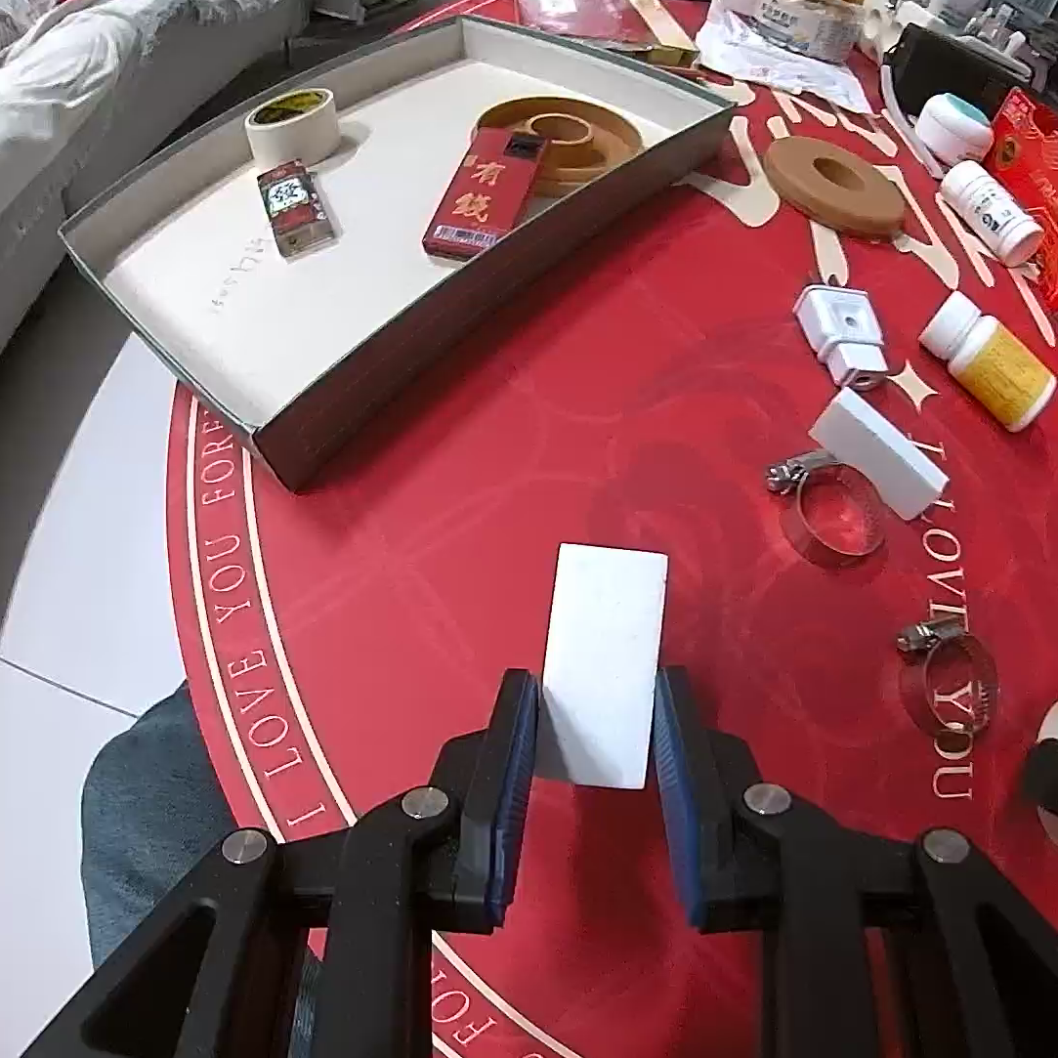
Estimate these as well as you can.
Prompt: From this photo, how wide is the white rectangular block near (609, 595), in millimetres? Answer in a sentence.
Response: The real width of the white rectangular block near (609, 595) is roughly 23 mm.

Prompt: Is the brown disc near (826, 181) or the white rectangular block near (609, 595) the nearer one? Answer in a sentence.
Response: Comparing the brown disc near (826, 181) with the white rectangular block near (609, 595), the nearer to the camera is the white rectangular block.

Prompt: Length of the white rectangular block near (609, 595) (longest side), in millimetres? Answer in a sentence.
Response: In the real world, the longest dimension of the white rectangular block near (609, 595) is about 50 mm.

